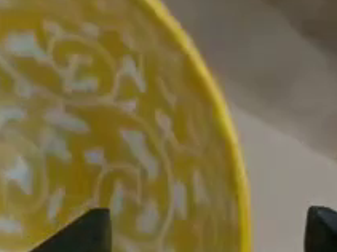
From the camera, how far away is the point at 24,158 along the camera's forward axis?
0.487 feet

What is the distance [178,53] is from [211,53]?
0.052m

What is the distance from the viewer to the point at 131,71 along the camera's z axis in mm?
128

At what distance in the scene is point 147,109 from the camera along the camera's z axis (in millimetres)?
133

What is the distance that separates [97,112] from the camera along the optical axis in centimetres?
14.2

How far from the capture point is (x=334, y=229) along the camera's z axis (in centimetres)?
9.3

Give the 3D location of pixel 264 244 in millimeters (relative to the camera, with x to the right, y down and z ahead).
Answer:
(28, 35, 150)

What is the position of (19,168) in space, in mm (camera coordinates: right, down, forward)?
(-43, 12, 149)

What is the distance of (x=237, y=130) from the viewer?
150mm

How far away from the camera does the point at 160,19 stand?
9.5 cm

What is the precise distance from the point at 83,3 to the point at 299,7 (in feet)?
0.208

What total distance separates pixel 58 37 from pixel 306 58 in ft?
0.225

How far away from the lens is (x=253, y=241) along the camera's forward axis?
0.151 metres

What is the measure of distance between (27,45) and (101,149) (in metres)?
0.034

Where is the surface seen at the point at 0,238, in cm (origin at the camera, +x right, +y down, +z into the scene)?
(-4.9, 3.3, 14.9)

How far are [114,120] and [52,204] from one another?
0.031 meters

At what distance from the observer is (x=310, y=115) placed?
0.485 ft
